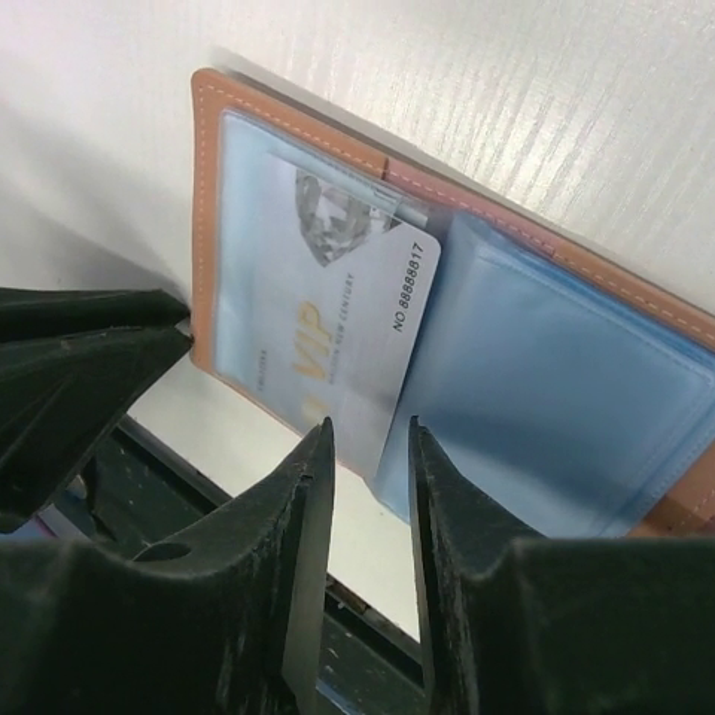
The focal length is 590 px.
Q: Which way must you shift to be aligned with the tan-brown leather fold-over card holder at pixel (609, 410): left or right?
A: Right
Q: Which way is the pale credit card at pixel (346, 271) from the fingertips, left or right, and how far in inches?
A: Left by 0.2 in
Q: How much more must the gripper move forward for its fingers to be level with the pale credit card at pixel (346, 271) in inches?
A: 1.3 in
